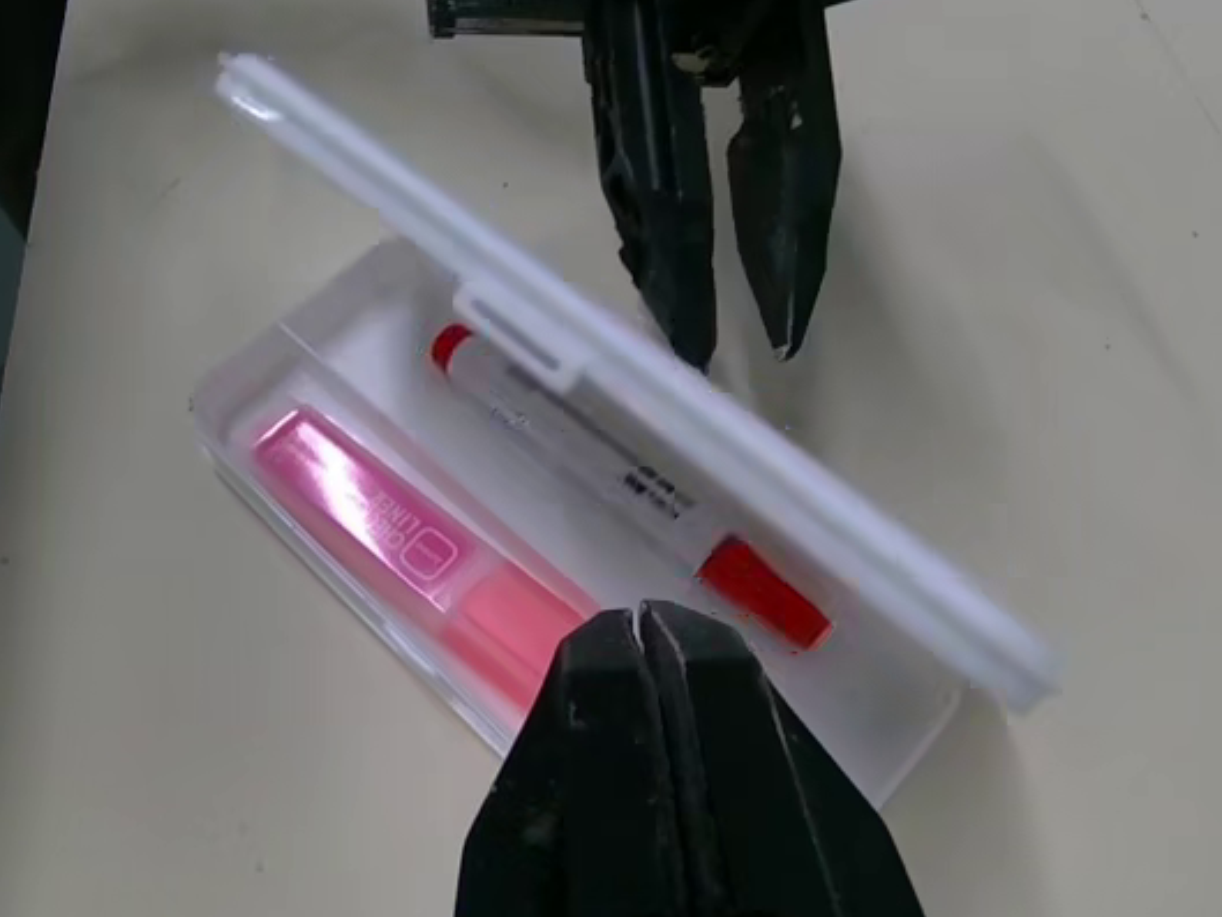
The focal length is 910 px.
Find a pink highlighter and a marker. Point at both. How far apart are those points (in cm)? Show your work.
Pink highlighter: pixel (391, 539), depth ~ 22.4 cm
Marker: pixel (684, 527), depth ~ 22.1 cm
Offset in the image plane ~ 7.2 cm
Depth offset = 22.4 - 22.1 = 0.3 cm
Total distance = sqrt(offset in the image plane**2 + depth offset**2) = sqrt(7.2**2 + 0.3**2) = 7.2 cm
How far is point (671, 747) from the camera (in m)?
0.070
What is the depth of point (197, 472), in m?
0.241
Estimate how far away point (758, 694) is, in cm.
7.3
